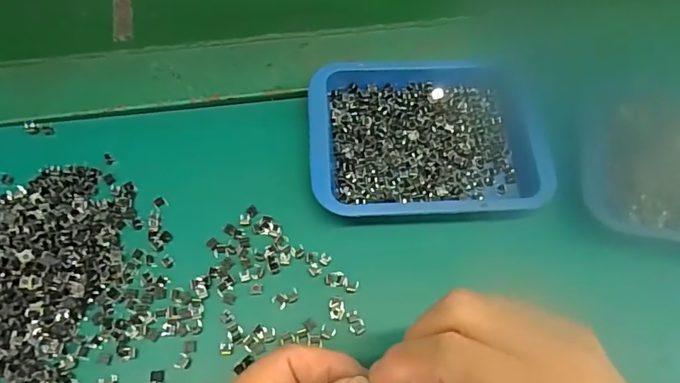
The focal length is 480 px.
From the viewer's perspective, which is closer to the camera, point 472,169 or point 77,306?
point 77,306

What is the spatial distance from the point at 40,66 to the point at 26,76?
0.012 meters

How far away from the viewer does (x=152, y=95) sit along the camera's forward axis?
353mm

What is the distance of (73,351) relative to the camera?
0.277 metres

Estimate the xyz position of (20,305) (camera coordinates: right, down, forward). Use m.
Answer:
(-0.185, 0.066, 0.280)

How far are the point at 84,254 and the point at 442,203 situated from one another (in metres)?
0.225

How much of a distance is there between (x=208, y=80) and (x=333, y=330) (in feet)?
0.653

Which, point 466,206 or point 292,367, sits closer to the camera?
point 292,367

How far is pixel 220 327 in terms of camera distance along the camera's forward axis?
287 millimetres

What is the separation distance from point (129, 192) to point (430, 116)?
0.213 m

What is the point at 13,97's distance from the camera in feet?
1.138

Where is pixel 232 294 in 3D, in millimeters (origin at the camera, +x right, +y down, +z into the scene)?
(-66, 63, 297)

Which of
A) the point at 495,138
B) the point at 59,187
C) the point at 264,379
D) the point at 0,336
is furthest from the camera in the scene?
the point at 495,138

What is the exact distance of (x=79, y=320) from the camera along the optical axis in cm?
28.4

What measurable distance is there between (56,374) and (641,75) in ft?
2.468

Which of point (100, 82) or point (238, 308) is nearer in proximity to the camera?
point (238, 308)

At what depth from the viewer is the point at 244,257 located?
30.6cm

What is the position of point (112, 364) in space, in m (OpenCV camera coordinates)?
(-0.131, 0.100, 0.278)

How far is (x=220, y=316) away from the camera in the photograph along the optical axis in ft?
0.952

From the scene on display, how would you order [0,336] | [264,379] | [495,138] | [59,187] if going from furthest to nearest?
[495,138], [59,187], [0,336], [264,379]

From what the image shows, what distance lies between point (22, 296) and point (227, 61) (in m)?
0.203

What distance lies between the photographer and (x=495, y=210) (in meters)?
0.302

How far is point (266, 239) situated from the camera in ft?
1.016
